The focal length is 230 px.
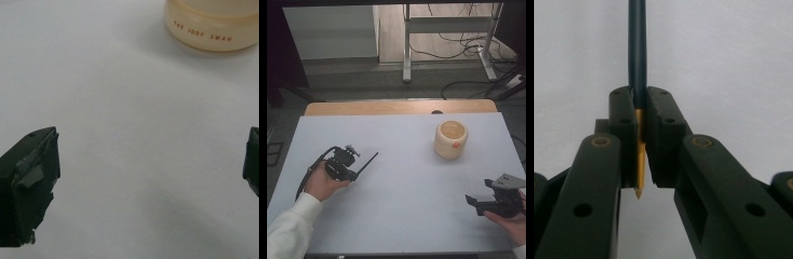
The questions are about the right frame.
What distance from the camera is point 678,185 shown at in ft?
0.283

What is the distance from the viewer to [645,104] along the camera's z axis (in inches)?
4.16

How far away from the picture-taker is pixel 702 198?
0.220 ft

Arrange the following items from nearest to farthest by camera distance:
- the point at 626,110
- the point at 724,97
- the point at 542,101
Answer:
the point at 626,110 < the point at 542,101 < the point at 724,97

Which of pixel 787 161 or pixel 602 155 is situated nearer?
pixel 602 155

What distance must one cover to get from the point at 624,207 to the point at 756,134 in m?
0.092

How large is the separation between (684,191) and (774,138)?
0.310 ft

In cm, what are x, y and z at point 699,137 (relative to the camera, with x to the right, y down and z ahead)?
(1.2, 0.3, 8.4)

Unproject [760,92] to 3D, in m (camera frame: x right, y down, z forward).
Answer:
(0.057, -0.022, 0.152)

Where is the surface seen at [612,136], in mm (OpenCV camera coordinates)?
(-18, 2, 79)

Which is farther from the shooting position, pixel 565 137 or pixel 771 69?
pixel 771 69

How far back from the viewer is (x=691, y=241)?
7.8 centimetres

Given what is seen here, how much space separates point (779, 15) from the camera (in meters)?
0.153

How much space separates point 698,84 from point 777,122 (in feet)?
0.177

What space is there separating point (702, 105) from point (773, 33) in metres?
0.060

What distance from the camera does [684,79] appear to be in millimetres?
143

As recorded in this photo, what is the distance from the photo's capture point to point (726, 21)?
14.7 centimetres

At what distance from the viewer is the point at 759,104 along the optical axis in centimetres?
15.2

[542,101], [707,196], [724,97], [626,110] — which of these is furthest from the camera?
[724,97]

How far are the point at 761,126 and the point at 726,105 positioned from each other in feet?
0.083

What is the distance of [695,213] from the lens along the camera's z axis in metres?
0.077

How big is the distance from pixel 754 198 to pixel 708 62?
102mm

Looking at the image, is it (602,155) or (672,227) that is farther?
(672,227)
